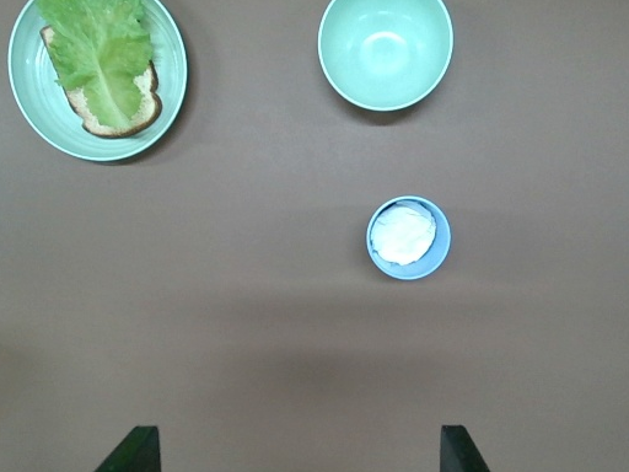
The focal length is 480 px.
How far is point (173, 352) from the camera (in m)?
0.583
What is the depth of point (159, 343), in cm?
58.2
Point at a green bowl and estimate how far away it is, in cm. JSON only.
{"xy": [386, 32], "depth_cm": 51.9}
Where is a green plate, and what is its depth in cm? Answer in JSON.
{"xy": [42, 102], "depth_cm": 53.9}
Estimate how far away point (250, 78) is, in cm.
53.8
